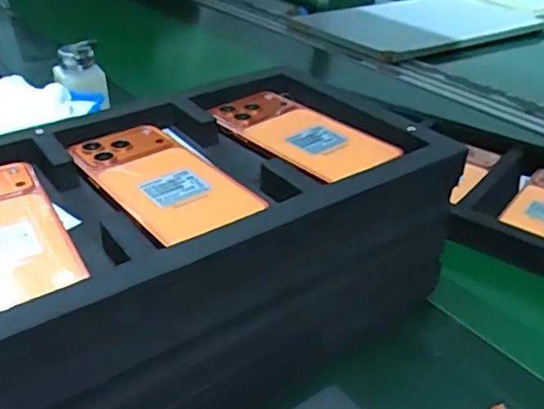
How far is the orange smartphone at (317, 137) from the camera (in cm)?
46.4
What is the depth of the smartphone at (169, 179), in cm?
40.5
